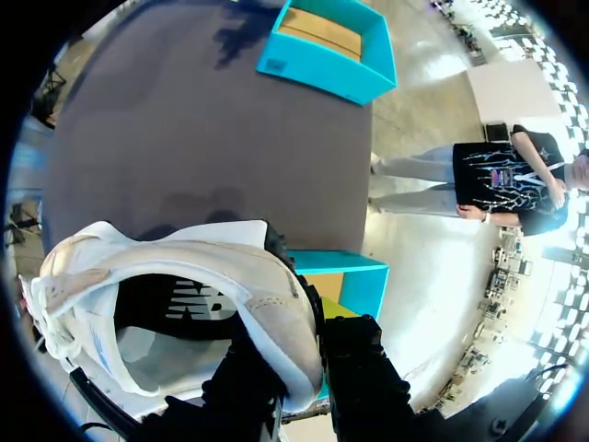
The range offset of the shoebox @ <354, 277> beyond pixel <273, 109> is 7.6 centimetres.
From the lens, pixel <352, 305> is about 43.4 centimetres away.
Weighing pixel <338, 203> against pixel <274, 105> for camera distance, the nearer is pixel <274, 105>.
